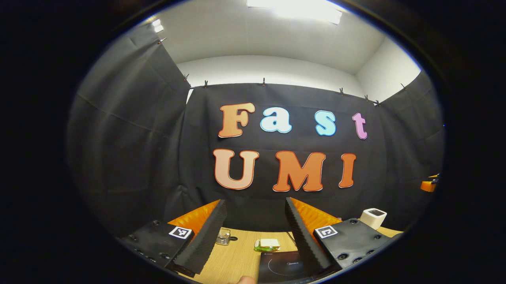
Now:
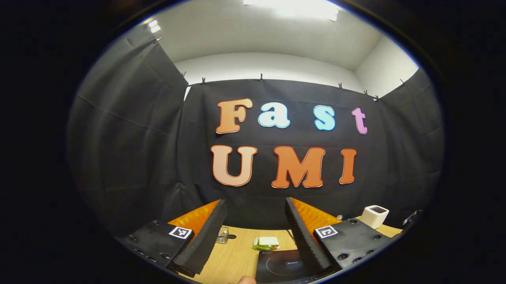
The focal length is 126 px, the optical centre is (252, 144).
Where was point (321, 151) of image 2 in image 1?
[322, 156]
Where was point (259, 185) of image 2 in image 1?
[260, 189]
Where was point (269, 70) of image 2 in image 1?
[271, 73]
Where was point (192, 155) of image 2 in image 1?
[194, 158]
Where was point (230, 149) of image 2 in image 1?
[232, 153]
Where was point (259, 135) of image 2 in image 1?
[261, 140]
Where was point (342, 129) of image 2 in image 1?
[343, 135]
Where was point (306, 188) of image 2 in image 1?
[306, 191]
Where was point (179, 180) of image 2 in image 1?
[181, 183]
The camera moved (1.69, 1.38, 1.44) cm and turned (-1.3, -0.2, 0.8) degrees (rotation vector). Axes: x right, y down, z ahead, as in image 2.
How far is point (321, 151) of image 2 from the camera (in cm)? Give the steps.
Same point in image 1: (322, 156)
Lens distortion: too large to triangulate
Depth ≈ 75.1 cm
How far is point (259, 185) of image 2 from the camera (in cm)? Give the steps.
Same point in image 1: (260, 189)
Lens distortion: too large to triangulate
Depth ≈ 75.5 cm
